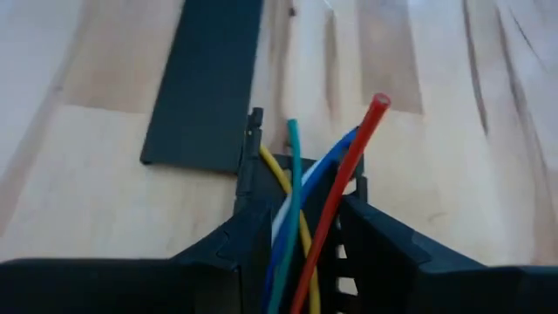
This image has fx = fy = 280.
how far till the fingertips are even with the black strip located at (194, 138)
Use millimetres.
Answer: 47
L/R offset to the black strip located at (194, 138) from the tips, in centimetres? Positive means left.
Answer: +5.6
